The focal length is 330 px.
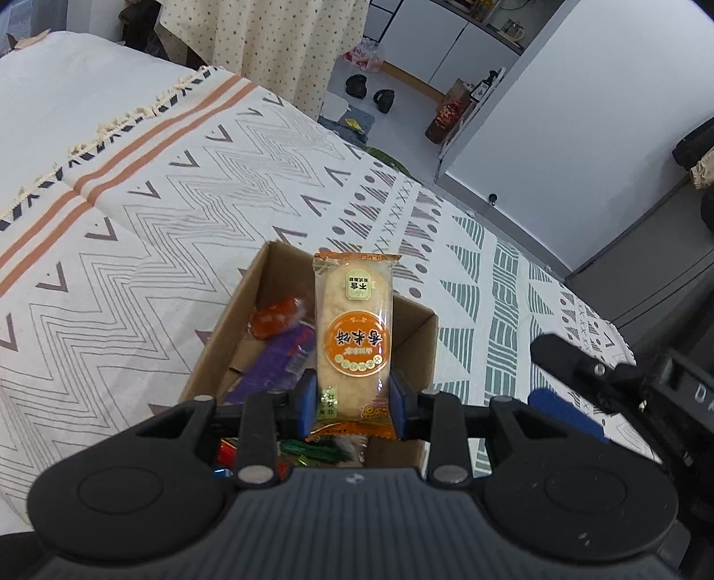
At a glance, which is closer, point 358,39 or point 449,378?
point 449,378

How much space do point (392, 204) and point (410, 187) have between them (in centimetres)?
6.7

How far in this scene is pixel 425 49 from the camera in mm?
1900

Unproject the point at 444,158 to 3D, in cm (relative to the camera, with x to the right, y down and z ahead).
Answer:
(46.5, -70.9, 154.9)

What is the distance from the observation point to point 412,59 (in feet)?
6.563

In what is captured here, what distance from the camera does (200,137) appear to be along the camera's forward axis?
424 millimetres

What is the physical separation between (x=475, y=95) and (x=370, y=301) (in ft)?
5.674

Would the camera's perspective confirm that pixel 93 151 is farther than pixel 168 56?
No

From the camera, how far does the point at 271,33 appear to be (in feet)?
1.696

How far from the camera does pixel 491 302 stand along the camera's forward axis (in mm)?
472

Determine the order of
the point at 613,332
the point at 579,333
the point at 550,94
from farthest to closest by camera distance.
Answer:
the point at 550,94 → the point at 613,332 → the point at 579,333

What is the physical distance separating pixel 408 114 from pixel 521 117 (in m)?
0.864

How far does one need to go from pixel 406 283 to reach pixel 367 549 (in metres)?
0.387

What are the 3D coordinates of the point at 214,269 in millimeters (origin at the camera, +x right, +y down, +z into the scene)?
(-143, -29, 323)

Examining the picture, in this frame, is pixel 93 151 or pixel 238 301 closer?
pixel 238 301

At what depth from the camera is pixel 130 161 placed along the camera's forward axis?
35.1 centimetres

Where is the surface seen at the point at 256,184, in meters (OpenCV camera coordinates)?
(-0.129, -0.150, 0.412)

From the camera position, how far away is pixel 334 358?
134mm

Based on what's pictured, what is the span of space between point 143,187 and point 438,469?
433 mm

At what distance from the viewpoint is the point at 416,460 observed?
191mm

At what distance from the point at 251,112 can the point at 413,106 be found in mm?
1808

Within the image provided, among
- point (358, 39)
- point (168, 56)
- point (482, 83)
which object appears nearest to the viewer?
point (358, 39)

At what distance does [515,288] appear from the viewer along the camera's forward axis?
52.7 centimetres
